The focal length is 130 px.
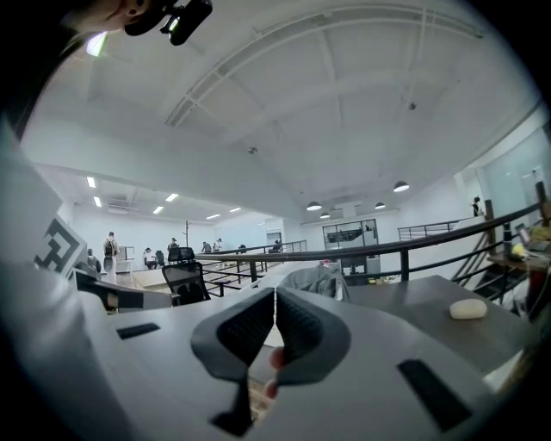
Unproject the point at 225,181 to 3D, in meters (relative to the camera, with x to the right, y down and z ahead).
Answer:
(-1.224, -1.019, 2.929)

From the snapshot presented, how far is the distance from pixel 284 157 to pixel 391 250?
142.98 inches

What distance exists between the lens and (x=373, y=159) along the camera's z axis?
349.3 centimetres

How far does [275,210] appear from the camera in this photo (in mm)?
4865

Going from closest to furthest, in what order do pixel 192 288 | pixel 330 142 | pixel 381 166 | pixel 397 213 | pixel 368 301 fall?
pixel 368 301 < pixel 192 288 < pixel 330 142 < pixel 381 166 < pixel 397 213

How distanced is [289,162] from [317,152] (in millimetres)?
888

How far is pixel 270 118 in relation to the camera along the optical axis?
2.266 metres

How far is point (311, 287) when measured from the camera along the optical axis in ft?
1.610

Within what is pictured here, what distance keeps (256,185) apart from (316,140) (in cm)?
213.4

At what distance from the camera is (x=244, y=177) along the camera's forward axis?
3439 millimetres

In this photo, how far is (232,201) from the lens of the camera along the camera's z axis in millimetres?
3173

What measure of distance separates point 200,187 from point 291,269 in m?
4.698

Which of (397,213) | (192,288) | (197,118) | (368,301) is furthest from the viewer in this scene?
(397,213)

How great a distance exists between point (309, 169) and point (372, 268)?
272.11 inches

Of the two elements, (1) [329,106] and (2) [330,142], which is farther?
(2) [330,142]

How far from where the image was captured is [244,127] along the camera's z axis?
7.895ft

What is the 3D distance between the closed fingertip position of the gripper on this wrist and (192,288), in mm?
1736

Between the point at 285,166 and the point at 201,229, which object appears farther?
the point at 201,229

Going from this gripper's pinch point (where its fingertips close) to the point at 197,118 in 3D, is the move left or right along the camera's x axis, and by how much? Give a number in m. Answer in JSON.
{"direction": "left", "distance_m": 1.530}

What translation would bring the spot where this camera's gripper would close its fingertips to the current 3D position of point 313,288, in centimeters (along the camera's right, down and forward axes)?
(15.7, 20.7, 37.1)

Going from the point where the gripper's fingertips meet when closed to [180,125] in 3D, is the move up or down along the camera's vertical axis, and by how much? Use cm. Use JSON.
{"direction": "up", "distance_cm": 202.7}

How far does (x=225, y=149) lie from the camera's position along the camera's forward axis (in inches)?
111.96

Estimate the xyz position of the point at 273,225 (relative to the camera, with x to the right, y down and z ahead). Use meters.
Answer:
(-0.124, 0.070, 5.823)

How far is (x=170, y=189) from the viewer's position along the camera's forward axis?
75.77 inches

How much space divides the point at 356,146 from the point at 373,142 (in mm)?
501

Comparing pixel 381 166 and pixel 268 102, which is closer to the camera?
pixel 268 102

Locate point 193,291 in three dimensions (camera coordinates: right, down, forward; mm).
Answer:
(-995, 815, 1308)
